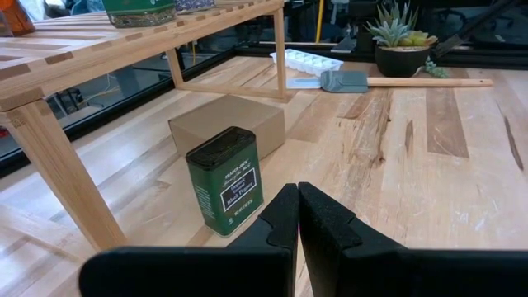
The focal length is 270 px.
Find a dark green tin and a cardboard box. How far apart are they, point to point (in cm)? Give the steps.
Dark green tin: at (223, 161), depth ≈ 21.9 cm
Cardboard box: at (229, 111), depth ≈ 35.8 cm
Difference in the image plane ≈ 6.3 cm
Depth difference = 35.8 - 21.9 = 13.9 cm
Distance = √(difference in the image plane² + depth difference²) = √(6.3² + 13.9²) = 15.3 cm
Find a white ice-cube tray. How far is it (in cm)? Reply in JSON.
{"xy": [305, 62], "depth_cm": 64.0}
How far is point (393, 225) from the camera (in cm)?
24.7
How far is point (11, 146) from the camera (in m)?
0.420
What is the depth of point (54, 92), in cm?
15.6
